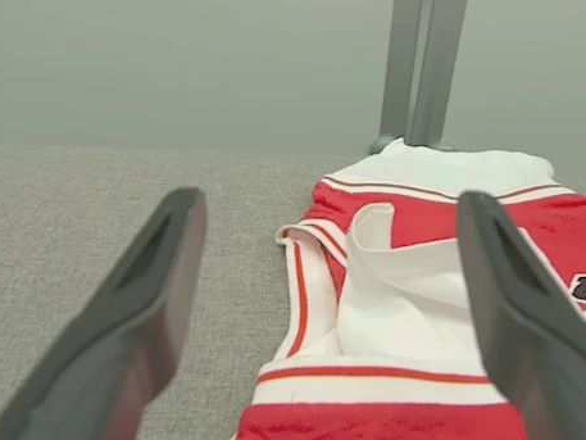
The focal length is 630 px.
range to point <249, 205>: 0.378 meters
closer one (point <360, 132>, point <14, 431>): point <14, 431>
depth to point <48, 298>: 0.302 meters
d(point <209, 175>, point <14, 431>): 0.357 meters
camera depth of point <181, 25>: 0.696 meters
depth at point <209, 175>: 0.418 meters
